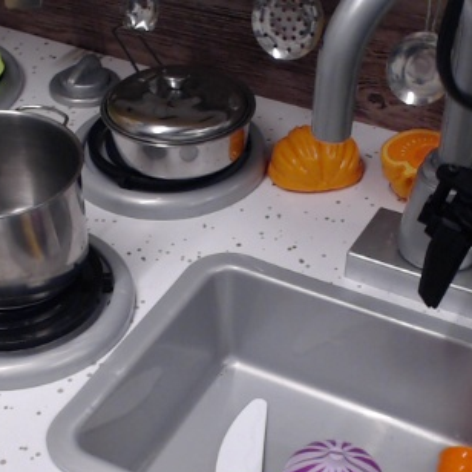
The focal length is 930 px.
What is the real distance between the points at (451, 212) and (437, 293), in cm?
4.3
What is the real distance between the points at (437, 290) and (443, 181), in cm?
5.7
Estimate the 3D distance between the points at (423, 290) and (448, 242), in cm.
3.5
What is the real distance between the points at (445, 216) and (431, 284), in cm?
3.5
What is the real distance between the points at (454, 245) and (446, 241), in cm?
0.4
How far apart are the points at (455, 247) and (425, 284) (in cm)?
3.0
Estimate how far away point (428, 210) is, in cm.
42.6
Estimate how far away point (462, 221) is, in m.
0.418
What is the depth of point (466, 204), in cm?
42.1
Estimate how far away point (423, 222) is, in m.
0.432
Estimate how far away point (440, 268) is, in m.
0.434
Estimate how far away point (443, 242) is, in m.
0.423
